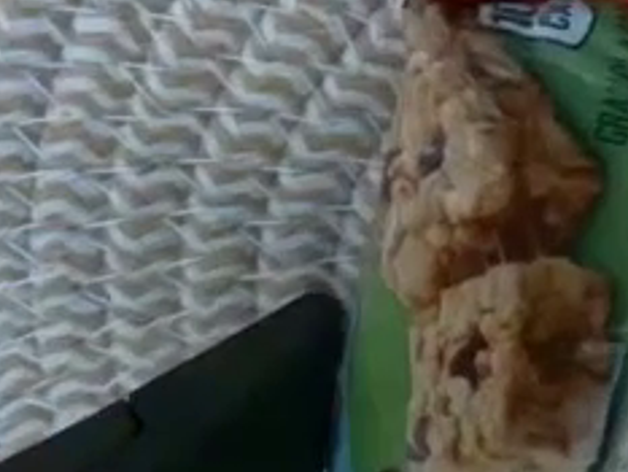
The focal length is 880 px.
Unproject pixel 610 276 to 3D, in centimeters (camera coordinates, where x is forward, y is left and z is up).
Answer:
(8.1, -2.9, -0.4)

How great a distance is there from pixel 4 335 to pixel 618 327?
0.264 ft

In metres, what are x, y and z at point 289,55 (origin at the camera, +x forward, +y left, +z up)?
(0.102, 0.003, 0.021)

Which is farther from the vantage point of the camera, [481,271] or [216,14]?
[216,14]

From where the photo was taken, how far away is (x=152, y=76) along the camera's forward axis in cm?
10.6

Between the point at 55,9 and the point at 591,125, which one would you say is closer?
the point at 591,125

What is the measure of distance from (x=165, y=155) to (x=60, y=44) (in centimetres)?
1.8

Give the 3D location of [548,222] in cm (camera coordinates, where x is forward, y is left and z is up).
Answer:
(8.0, -2.2, 0.1)

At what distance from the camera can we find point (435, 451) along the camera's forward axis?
0.283ft

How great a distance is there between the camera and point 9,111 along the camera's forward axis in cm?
11.3

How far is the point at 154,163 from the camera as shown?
0.110m

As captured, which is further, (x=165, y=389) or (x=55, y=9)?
(x=55, y=9)

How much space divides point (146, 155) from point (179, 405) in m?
0.041

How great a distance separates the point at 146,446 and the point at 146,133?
48 millimetres

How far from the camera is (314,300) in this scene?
0.106 metres

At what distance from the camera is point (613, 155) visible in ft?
0.258

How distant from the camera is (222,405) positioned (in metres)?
0.078

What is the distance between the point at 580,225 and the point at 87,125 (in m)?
0.061

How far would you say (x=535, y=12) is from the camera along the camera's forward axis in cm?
8.3

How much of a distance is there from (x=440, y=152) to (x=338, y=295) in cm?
3.2

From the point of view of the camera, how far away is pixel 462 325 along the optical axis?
0.273ft
